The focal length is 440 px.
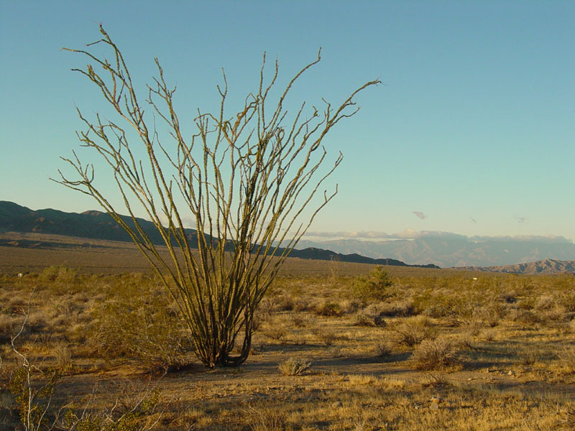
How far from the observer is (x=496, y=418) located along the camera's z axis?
17.1ft

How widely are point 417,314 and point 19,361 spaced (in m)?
14.0

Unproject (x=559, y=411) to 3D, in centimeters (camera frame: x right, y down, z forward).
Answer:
(326, 235, 529)

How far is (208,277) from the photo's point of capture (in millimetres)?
7098

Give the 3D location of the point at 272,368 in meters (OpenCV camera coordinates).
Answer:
(-0.28, 2.89, 8.36)

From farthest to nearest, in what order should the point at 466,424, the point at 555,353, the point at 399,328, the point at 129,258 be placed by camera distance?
1. the point at 129,258
2. the point at 399,328
3. the point at 555,353
4. the point at 466,424

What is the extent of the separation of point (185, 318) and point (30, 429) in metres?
3.15

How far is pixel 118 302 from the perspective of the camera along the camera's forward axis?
416 inches

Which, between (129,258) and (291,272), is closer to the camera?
(291,272)

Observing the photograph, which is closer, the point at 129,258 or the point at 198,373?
the point at 198,373

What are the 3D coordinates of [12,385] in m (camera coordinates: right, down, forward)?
(-2.82, 1.74, 4.52)

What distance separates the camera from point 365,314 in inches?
588

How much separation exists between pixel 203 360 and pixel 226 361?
42 cm

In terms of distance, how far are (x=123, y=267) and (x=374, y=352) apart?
44058 mm

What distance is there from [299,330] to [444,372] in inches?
226

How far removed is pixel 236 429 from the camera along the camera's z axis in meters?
5.03

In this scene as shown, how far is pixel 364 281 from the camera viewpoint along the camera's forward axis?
2345cm

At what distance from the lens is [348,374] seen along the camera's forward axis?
314 inches

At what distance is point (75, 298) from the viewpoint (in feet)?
68.6

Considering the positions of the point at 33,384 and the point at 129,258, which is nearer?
the point at 33,384

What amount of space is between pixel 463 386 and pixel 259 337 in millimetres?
6169

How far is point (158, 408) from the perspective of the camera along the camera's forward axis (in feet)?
18.5

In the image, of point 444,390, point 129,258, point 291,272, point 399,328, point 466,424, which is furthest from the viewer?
point 129,258
